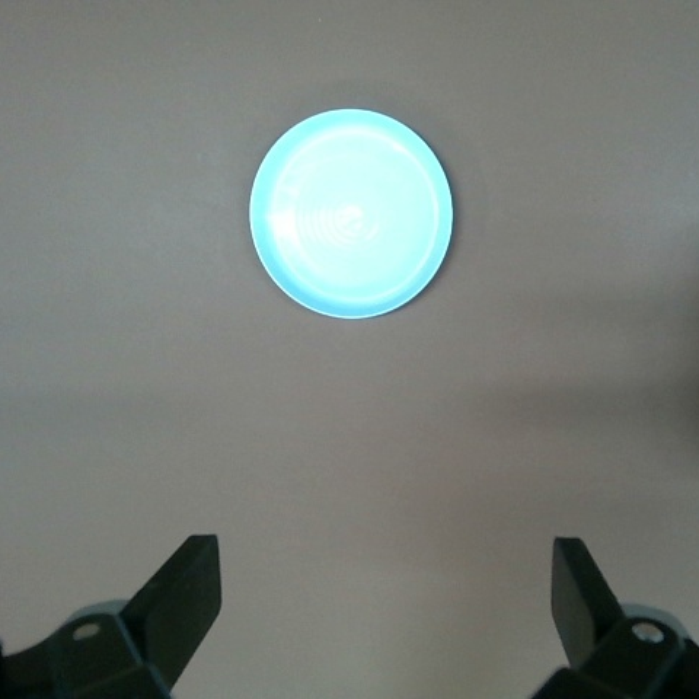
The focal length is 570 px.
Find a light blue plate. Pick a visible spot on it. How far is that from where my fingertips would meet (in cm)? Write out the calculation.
Where the fingertips would meet: at (385, 569), depth ≈ 16.4 cm
Light blue plate: at (350, 210), depth ≈ 52.1 cm
Ahead = object depth - fingertip depth = 52.1 - 16.4 = 35.7 cm
Right of the fingertips ≈ -5.5 cm
Down from the fingertips ≈ -19.6 cm
Distance = √(ahead² + right² + down²) = √(35.7² + (-5.5)² + (-19.6)²) = 41.1 cm
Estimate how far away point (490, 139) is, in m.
0.51
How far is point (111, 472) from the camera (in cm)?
58.0
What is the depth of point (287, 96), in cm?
51.1
